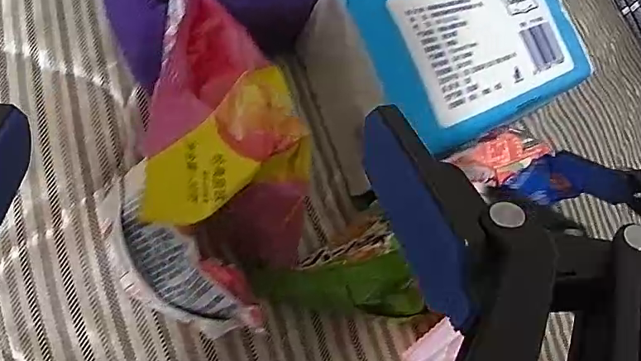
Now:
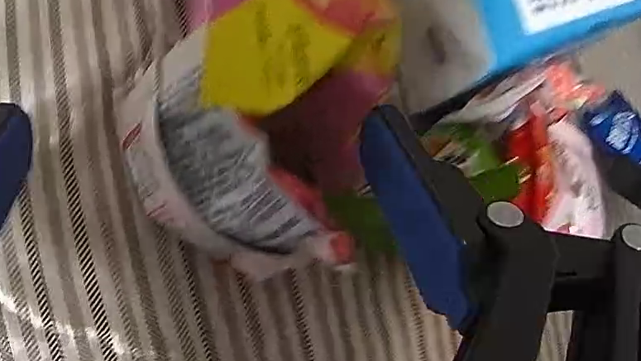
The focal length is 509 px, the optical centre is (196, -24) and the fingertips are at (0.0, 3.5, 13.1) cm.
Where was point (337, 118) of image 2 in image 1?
[263, 216]
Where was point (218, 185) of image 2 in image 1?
[168, 271]
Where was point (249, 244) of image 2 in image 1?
[196, 312]
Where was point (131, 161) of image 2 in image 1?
[108, 249]
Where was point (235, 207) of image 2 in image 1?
[180, 286]
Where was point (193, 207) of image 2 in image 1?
[152, 286]
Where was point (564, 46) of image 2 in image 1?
[490, 128]
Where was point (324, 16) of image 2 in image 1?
[240, 147]
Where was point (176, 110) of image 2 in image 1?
[134, 217]
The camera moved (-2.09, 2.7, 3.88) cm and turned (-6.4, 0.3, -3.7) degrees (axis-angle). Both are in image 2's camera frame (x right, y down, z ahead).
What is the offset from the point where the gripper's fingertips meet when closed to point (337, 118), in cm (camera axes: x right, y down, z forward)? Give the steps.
Match in image 1: (263, 216)
Lens distortion: large, but it mostly cancels out here
Without the rotation = (263, 216) rotated by (6.4, -0.3, 3.7) degrees = (244, 153)
Disparity in x = 244 − 337 = -93 px
Pixels from centre = 244 − 196 = 48 px
Depth = (focal length × move right − pixels from centre × move ahead) / disparity = (509 × (-2.09) − 48 × 3.88) / (-93) = (-1063.81 − 186.24) / (-93) = -1250.05 / (-93) = 13.4 cm
Right of the camera ≈ 3.9 cm
Down from the camera ≈ 3.9 cm
Offset = (right, down, depth) − fingertips = (3.9, 3.9, 13.4) − (0.0, 3.5, 13.1) = (3.9, 0.4, 0.3) cm
Between the fingers? maybe
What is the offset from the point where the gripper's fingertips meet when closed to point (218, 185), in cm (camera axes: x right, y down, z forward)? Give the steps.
Match in image 1: (168, 271)
Lens distortion: too large to triangulate
Depth by eye ≈ 11.5 cm
Right of the camera ≈ 0.5 cm
Down from the camera ≈ 5.0 cm
Offset = (right, down, depth) − fingertips = (0.5, 5.0, 11.5) − (0.0, 3.5, 13.1) = (0.5, 1.5, -1.6) cm
Between the fingers? maybe
